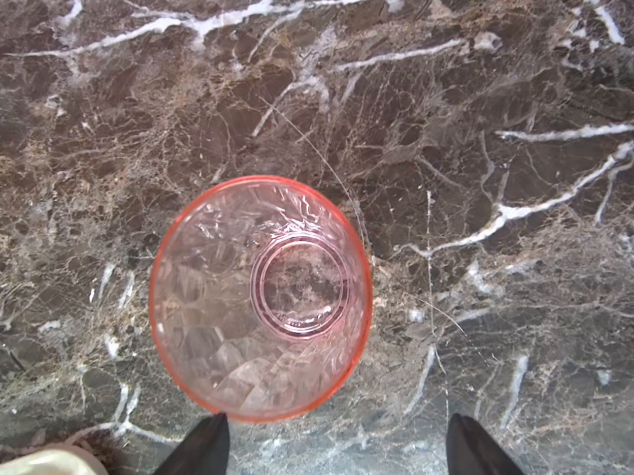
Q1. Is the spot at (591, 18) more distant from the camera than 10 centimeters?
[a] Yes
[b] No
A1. a

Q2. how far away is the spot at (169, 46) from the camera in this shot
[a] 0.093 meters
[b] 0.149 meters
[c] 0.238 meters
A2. c

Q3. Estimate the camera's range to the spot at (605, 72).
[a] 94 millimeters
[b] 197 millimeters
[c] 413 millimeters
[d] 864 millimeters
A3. b

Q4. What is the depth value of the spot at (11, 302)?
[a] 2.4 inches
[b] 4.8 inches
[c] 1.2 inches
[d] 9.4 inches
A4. d

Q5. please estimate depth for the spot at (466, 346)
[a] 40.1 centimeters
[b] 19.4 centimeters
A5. b

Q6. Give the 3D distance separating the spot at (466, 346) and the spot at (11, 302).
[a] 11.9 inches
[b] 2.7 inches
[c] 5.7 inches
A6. a

